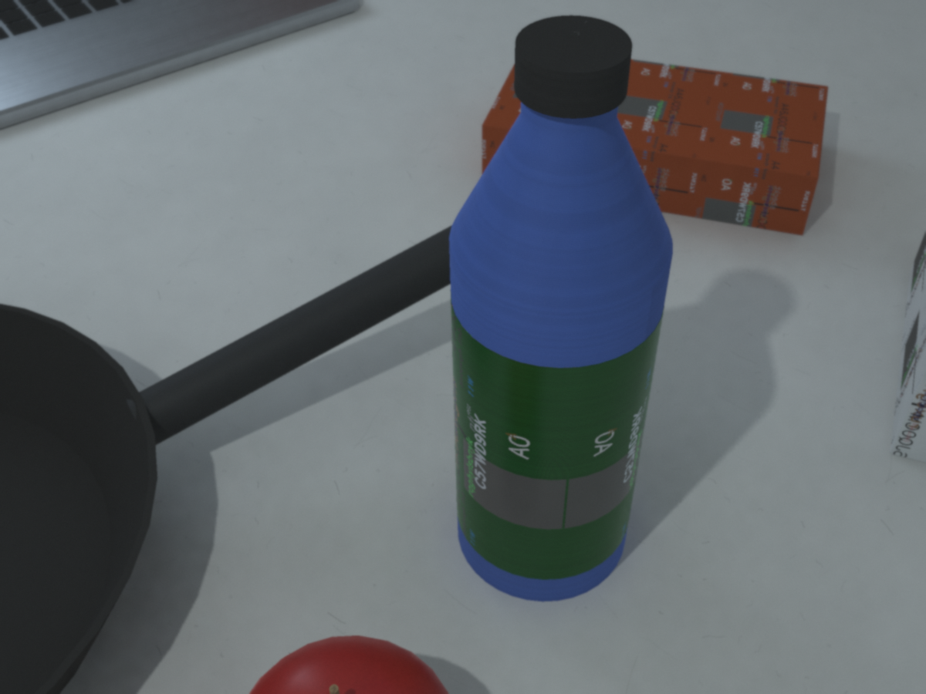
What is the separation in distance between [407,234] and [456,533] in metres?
0.193

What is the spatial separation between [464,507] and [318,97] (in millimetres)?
355

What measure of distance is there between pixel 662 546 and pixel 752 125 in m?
0.254

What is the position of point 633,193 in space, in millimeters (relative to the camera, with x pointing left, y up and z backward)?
(-47, 42, -286)

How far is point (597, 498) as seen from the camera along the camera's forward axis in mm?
353

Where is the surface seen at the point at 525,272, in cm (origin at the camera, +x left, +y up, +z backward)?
(-1.7, 2.1, -28.7)

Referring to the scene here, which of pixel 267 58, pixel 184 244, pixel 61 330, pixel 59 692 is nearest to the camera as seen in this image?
pixel 59 692

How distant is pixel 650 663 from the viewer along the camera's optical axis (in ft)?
1.226

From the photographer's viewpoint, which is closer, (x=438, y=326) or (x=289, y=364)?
(x=289, y=364)

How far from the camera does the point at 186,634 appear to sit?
384 millimetres

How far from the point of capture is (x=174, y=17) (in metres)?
0.702

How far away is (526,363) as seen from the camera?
0.305 m

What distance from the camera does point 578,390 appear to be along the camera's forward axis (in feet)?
1.019

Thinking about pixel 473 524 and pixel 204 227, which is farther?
pixel 204 227

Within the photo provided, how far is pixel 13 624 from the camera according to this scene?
384 millimetres

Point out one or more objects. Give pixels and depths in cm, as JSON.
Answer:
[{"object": "bottle", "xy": [555, 321], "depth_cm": 29.1}]

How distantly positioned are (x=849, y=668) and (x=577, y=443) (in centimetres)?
13.9

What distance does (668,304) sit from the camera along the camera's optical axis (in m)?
0.509
